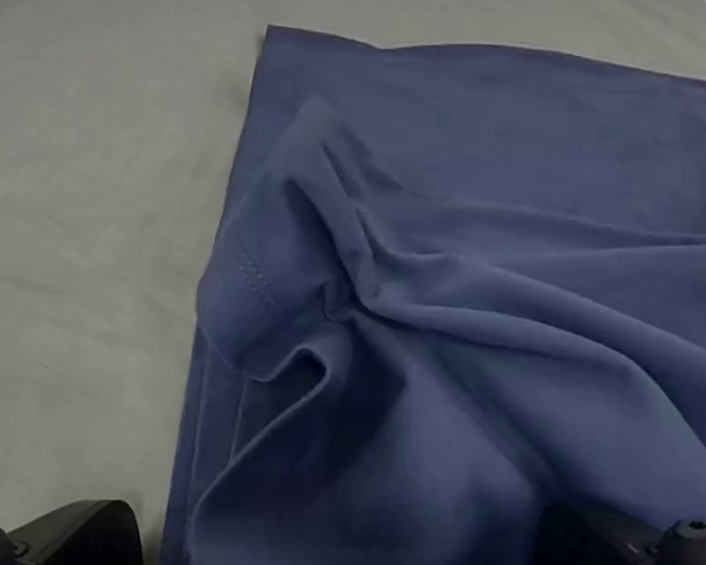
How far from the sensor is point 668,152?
0.23 m

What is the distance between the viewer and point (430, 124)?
0.741 ft

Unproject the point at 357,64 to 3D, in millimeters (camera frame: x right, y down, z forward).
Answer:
(3, -115, 255)

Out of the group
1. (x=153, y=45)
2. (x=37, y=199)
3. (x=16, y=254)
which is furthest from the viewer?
(x=153, y=45)

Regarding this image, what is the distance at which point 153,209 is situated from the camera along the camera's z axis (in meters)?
0.18

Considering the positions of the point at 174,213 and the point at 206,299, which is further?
the point at 174,213

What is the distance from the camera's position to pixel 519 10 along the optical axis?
392 mm

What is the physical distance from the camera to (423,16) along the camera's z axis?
1.131 feet

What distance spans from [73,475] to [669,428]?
5.76 inches

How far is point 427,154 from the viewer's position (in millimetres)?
207

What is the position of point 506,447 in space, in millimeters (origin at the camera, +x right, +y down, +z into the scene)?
(37, 39, 115)

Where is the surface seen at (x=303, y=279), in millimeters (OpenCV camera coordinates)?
(-13, -1, 135)

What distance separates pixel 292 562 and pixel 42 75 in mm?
307

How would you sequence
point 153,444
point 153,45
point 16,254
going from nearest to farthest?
point 153,444, point 16,254, point 153,45

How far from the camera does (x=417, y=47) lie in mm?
278

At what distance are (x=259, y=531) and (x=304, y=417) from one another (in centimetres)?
2.9

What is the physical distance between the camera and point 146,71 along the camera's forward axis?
0.852 feet

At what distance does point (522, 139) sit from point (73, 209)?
0.19 meters

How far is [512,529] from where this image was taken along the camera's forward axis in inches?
4.07

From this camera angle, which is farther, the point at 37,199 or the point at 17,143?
the point at 17,143

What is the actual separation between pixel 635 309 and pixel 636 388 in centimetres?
4.5

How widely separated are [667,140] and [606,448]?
205 mm

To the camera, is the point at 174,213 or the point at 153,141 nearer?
the point at 174,213
